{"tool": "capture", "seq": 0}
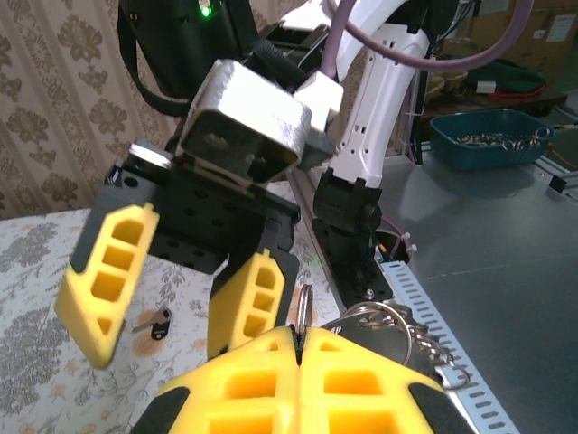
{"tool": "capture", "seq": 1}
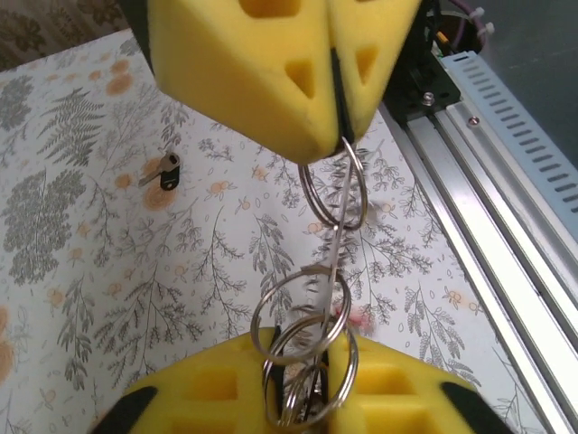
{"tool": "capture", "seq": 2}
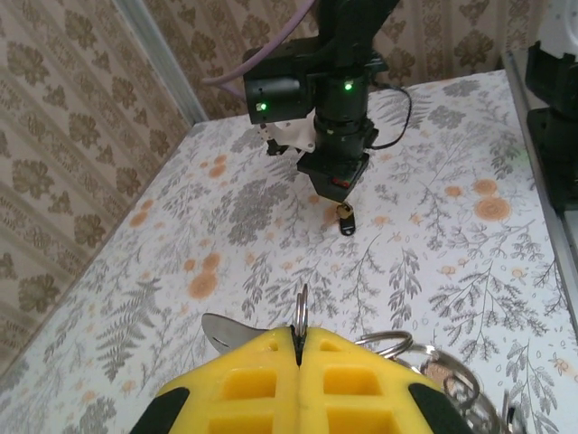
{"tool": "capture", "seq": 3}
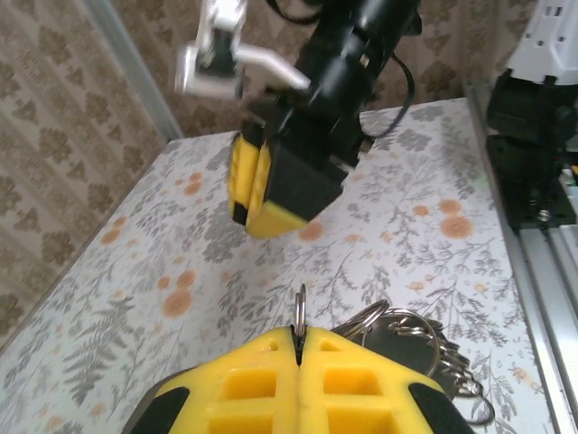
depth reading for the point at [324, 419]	5.6cm
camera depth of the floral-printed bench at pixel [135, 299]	53.5cm
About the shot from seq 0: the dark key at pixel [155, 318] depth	47.8cm
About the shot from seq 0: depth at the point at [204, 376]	6.8cm
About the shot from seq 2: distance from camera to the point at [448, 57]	69.4cm
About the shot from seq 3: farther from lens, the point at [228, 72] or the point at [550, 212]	the point at [550, 212]
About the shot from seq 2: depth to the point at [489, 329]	34.0cm
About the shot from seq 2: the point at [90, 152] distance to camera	69.5cm
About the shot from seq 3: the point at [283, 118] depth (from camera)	21.4cm
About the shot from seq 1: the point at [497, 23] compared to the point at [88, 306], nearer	the point at [88, 306]
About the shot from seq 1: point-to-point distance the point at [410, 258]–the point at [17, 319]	37.9cm
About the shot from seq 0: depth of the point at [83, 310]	12.8cm
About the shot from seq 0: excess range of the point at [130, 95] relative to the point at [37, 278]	9.7cm
